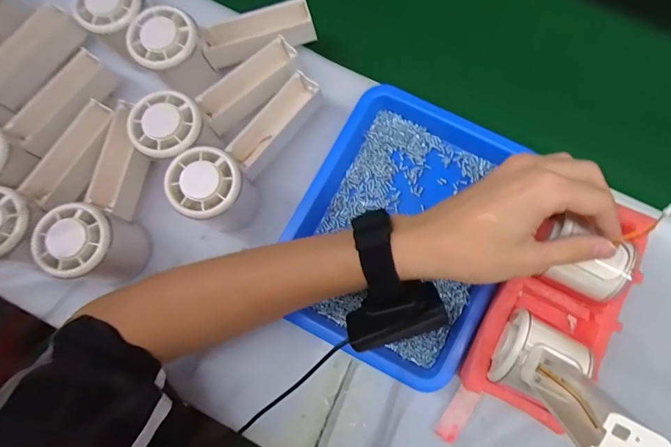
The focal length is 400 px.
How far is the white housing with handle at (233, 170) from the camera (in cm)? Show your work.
Opposite edges: (170, 203), (321, 94)
True span ≈ 15.8 cm
Span in the image = sqrt((321 - 170)^2 + (203 - 94)^2) = 186 px
Distance = focal length * true span / span in the image = 400 * 15.8 / 186 = 34.0 cm
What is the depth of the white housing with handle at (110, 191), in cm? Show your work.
Opposite edges: (127, 109), (31, 252)
True span ≈ 14.4 cm
Span in the image = sqrt((127 - 31)^2 + (252 - 109)^2) = 172 px
Distance = focal length * true span / span in the image = 400 * 14.4 / 172 = 33.5 cm
